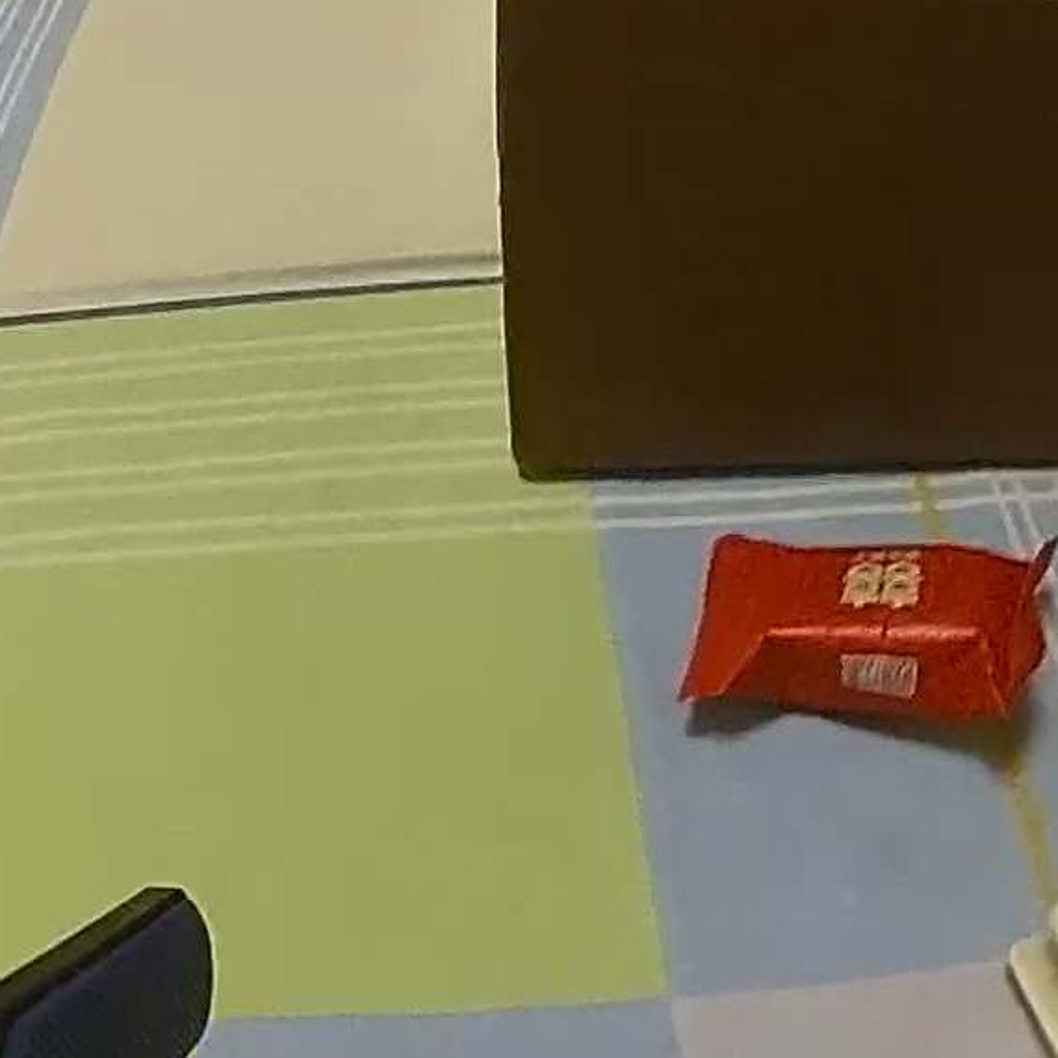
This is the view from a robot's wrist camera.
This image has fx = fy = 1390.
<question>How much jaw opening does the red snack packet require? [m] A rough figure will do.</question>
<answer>About 0.03 metres</answer>
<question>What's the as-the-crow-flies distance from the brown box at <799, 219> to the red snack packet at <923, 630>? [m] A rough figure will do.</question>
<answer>About 0.07 metres</answer>
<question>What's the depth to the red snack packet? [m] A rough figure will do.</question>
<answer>About 0.24 metres</answer>
